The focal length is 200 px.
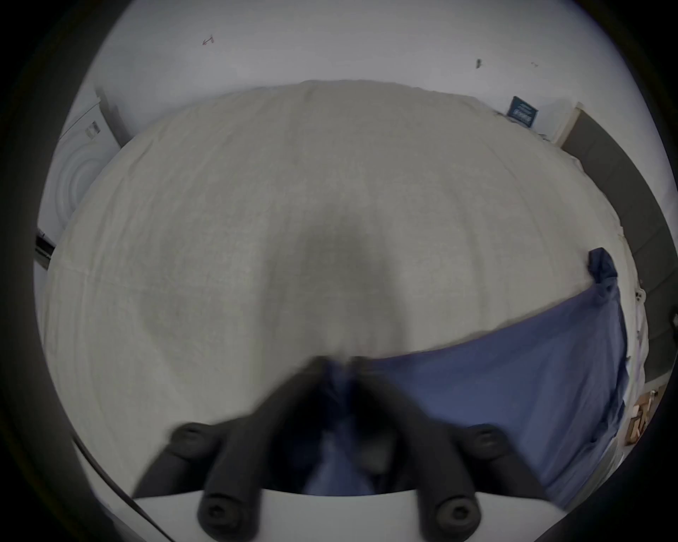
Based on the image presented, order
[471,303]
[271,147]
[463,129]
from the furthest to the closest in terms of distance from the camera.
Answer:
[463,129]
[271,147]
[471,303]

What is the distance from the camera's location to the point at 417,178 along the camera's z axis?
18.4 cm

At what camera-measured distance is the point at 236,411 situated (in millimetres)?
98

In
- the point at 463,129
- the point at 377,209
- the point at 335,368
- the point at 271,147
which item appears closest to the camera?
the point at 335,368

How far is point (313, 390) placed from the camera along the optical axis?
0.076 m

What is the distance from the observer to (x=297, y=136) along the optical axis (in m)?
0.220

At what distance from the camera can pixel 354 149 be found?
8.03 inches

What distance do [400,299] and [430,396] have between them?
0.233 feet

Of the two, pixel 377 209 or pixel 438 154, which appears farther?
pixel 438 154

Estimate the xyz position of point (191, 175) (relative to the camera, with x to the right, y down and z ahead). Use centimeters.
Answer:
(-19.4, -12.6, 19.4)

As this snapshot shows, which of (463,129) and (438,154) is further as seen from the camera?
(463,129)

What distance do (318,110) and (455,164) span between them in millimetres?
239

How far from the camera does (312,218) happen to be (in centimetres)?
15.8

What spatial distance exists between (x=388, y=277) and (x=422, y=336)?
0.153ft

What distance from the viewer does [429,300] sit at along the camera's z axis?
13.1 cm

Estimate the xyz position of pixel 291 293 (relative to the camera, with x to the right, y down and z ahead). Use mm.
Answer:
(-33, 15, 132)

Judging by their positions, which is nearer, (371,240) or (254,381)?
(254,381)

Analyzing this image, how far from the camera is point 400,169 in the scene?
0.619 ft

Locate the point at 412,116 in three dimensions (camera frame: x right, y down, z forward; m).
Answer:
(0.129, -0.273, 0.268)

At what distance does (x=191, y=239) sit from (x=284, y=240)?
95mm

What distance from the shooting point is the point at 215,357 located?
11.1 cm

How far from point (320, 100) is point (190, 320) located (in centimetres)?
42.8
